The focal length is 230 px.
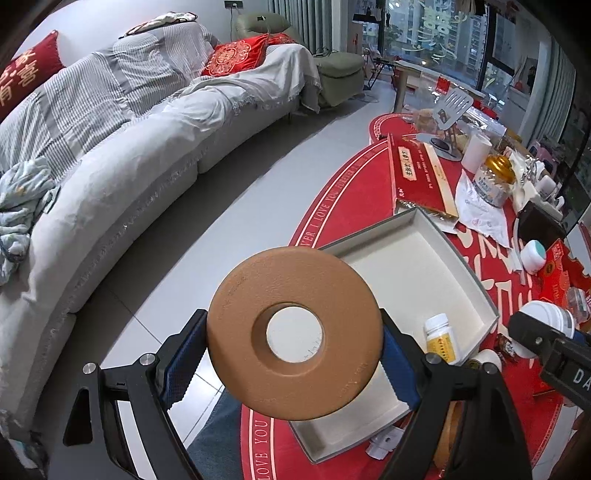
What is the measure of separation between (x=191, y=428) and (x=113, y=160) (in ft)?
2.854

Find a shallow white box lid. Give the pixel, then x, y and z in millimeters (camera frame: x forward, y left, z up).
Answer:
[406, 266], at (282, -159, -19)

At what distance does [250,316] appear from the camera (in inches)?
3.86

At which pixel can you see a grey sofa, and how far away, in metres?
[129,155], 0.547 metres

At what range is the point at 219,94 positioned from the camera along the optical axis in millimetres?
756

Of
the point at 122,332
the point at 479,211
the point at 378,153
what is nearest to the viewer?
the point at 479,211

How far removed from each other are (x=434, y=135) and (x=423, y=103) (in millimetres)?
183

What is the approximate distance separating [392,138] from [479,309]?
16.52 inches

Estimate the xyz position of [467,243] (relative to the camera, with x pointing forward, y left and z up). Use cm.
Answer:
(30.4, -30.7, 1.6)

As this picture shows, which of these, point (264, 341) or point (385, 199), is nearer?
point (264, 341)

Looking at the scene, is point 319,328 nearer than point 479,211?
Yes

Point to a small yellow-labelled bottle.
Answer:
(441,338)

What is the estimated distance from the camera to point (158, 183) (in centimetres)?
66.2

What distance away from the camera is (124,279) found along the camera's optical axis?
2.528 feet

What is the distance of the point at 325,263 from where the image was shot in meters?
0.097

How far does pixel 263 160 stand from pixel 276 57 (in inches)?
25.81

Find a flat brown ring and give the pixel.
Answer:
[255,299]

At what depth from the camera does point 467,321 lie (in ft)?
0.750

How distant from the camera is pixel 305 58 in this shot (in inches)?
39.82

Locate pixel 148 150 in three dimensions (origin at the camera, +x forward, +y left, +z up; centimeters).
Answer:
(58.7, 46.6, 33.7)

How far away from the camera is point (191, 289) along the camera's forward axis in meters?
0.753
